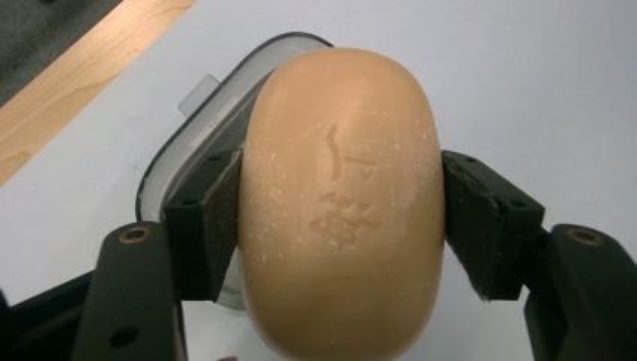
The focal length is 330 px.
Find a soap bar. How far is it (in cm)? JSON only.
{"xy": [341, 197], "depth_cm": 8.1}
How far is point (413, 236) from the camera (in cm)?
8.5
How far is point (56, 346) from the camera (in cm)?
6.2
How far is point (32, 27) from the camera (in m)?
0.994
